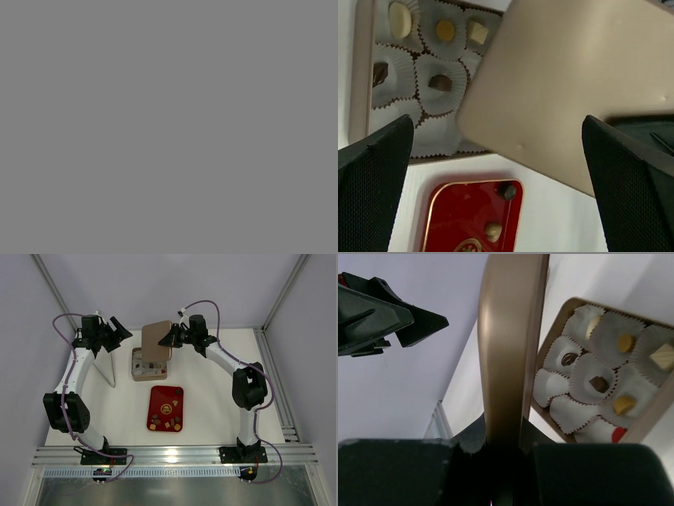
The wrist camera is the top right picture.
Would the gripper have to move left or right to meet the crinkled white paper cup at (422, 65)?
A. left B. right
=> A. left
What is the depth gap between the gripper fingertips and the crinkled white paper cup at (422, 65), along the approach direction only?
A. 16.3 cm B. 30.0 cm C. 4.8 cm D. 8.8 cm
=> A. 16.3 cm
